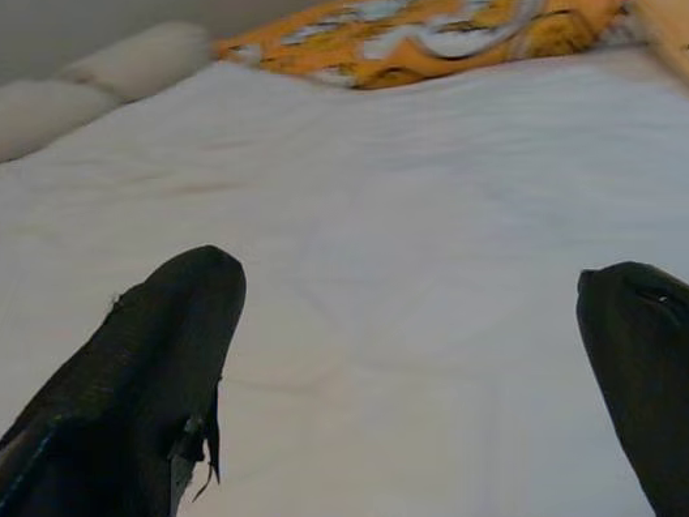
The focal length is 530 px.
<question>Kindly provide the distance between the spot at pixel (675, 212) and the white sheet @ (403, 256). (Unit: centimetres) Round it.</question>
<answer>Around 21 cm.</answer>
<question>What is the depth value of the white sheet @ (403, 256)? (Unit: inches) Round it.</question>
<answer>Around 18 in.</answer>
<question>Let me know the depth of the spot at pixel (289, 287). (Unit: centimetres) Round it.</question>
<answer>Around 45 cm.</answer>
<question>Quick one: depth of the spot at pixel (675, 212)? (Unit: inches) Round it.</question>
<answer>Around 16 in.</answer>
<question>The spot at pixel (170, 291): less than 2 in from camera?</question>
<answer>No.</answer>
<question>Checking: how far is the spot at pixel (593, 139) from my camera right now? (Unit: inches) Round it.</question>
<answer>Around 20 in.</answer>
